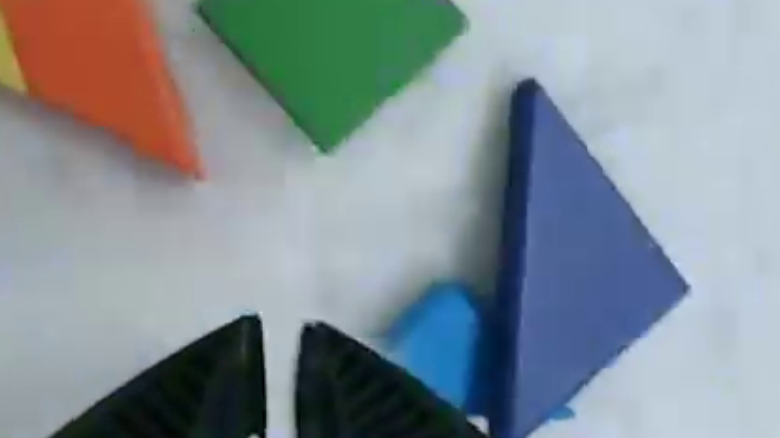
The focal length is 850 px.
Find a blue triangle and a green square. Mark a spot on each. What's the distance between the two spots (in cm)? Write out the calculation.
Blue triangle: pixel (590, 278), depth ~ 15.3 cm
Green square: pixel (329, 10), depth ~ 15.2 cm
Difference in the image plane ~ 6.7 cm
Depth difference = 15.3 - 15.2 = 0.1 cm
Distance = sqrt(difference in the image plane**2 + depth difference**2) = sqrt(6.7**2 + 0.1**2) = 6.7 cm
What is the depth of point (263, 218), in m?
0.166
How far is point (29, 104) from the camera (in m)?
0.164
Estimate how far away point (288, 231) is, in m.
0.166
